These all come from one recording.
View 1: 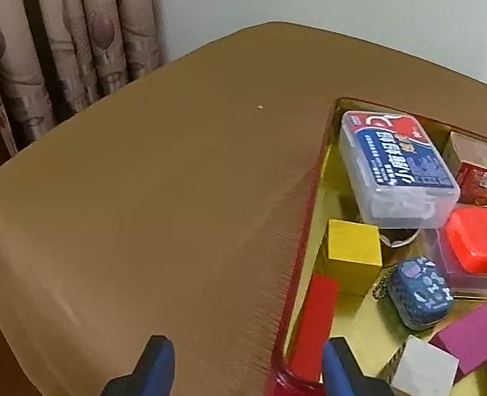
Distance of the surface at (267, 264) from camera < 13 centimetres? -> nope
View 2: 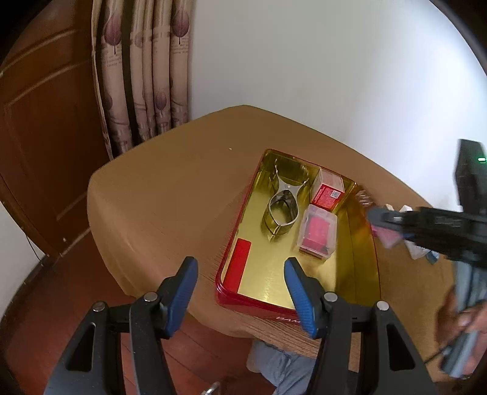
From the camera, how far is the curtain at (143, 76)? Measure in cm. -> 50.4 centimetres
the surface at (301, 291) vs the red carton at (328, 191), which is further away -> the red carton at (328, 191)
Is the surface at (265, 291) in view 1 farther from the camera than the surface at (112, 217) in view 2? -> nope
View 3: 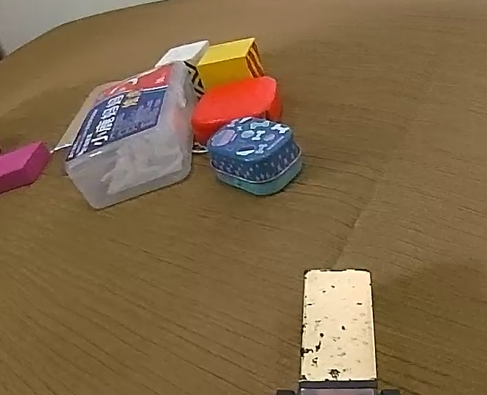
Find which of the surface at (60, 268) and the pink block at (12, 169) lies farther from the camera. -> the pink block at (12, 169)
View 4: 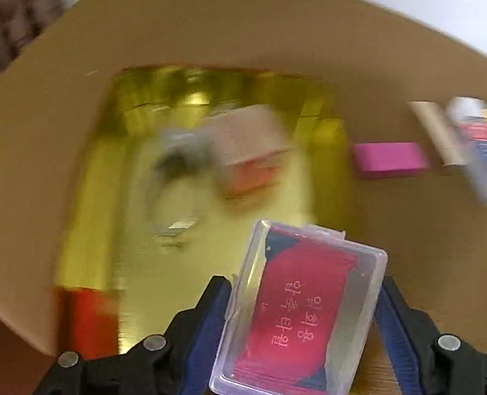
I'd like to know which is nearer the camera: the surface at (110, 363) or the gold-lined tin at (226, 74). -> the surface at (110, 363)
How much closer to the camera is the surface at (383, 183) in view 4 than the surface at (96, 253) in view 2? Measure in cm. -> 47.9 centimetres
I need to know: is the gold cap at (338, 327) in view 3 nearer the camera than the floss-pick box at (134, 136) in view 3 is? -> yep
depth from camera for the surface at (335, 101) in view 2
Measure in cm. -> 46.4 centimetres
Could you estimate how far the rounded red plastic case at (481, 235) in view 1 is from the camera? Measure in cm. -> 19.9 centimetres
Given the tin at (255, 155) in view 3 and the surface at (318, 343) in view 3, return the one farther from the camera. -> the tin at (255, 155) in view 3
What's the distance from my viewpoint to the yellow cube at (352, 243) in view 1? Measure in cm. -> 20.3 centimetres
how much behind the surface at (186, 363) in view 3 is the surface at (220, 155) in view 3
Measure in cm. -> 5.4 centimetres
